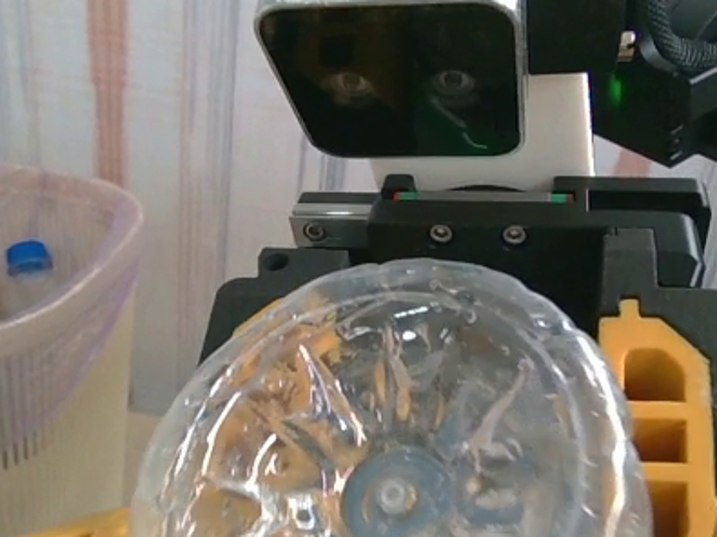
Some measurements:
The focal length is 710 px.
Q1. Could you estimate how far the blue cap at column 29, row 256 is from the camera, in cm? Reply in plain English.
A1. Measured from the camera, the blue cap at column 29, row 256 is 57.3 cm away.

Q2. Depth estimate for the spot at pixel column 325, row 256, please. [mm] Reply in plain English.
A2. Measured from the camera, the spot at pixel column 325, row 256 is 164 mm away.

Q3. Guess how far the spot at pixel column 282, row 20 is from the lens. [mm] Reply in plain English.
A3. The spot at pixel column 282, row 20 has a depth from the camera of 111 mm.

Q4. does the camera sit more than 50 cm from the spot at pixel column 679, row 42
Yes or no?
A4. No

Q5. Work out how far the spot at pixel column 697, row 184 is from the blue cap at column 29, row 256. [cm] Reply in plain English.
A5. A straight line from the spot at pixel column 697, row 184 to the blue cap at column 29, row 256 would be 53.4 cm long.

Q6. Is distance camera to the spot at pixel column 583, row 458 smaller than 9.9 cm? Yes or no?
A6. Yes

